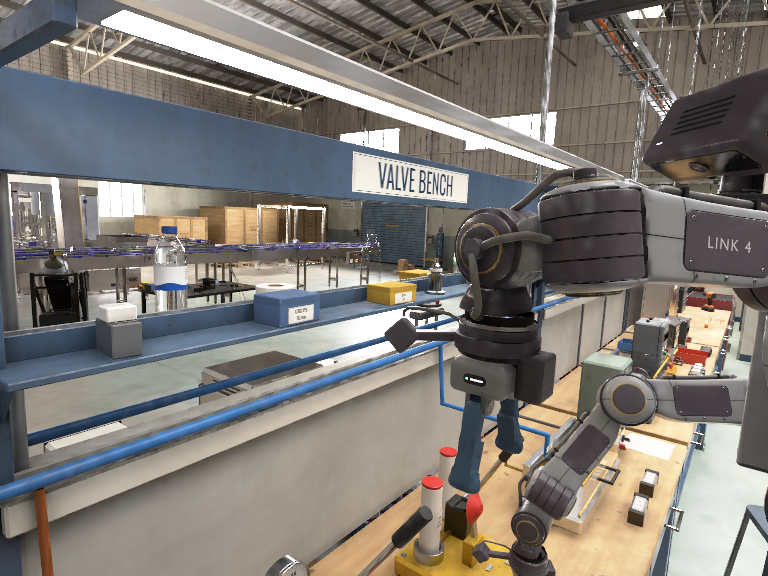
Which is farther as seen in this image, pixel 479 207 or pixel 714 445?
pixel 714 445

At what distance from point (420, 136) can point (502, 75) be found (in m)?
3.567

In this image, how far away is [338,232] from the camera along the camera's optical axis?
20.809 m

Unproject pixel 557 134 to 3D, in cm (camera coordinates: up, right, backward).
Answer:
(477.3, 539.4, -1494.3)

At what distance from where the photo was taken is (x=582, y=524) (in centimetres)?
142.7

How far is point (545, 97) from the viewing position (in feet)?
7.224

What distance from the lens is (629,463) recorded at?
6.186 ft

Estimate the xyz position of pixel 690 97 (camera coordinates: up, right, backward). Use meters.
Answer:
(0.250, 0.403, -0.632)

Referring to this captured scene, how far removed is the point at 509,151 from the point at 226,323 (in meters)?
0.813

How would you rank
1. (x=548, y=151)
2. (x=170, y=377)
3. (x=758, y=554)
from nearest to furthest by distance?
(x=548, y=151)
(x=758, y=554)
(x=170, y=377)

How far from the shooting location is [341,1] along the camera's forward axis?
43.031 feet

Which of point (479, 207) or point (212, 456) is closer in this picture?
point (212, 456)

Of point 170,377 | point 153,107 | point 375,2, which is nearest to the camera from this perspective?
point 153,107

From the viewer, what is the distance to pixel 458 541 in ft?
4.303

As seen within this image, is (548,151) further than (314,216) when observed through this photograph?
No

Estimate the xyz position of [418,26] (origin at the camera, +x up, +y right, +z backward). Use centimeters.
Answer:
(781.5, 103.1, -1436.4)

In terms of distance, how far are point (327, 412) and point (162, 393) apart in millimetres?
4059

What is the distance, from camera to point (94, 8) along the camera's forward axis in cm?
45.5

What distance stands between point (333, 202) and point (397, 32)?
762.0cm

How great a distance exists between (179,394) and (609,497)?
56.64 inches

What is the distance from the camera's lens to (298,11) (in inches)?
530.68

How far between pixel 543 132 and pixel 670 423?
1.504 m

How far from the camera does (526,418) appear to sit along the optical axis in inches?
84.93
